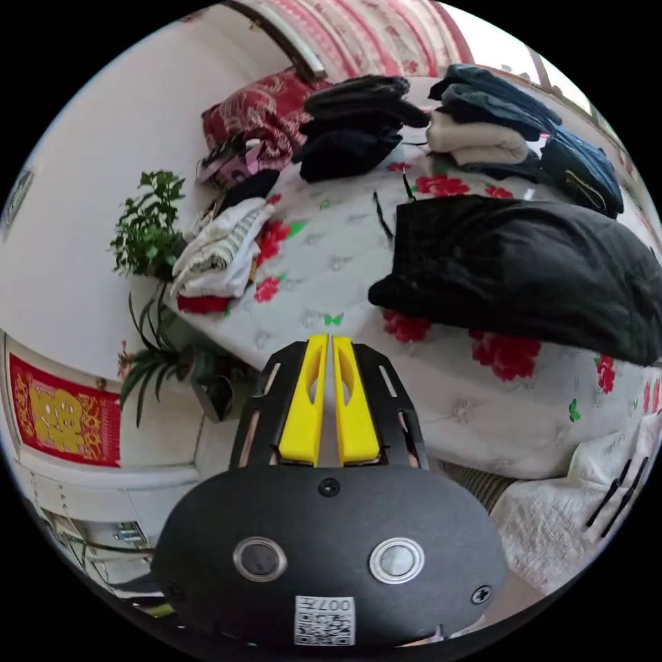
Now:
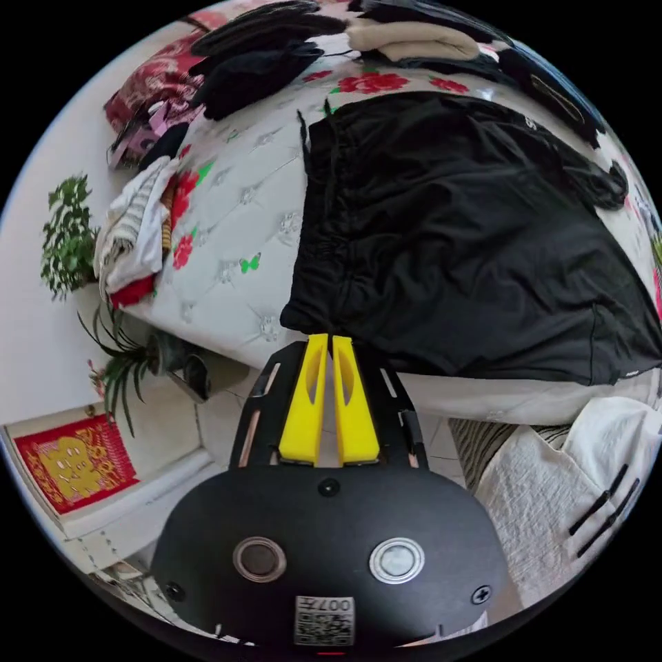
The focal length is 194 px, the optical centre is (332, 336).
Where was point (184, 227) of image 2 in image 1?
[271, 269]
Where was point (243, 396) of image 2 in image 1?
hidden
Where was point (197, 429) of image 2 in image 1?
[195, 446]
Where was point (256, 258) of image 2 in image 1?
[339, 317]
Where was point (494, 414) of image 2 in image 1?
[501, 464]
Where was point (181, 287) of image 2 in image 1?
[260, 318]
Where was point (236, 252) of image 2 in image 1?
[322, 306]
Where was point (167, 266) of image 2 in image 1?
[248, 295]
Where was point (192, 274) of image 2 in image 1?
[274, 311]
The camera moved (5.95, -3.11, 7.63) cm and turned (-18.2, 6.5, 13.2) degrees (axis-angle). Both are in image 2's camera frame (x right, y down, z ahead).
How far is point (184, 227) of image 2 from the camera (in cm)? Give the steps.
In image 1: (271, 269)
Lens distortion: too large to triangulate
Depth by eye ~ 30.2 cm
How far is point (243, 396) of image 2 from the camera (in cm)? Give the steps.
In image 1: hidden, so can't triangulate
Depth by eye ~ 124.3 cm
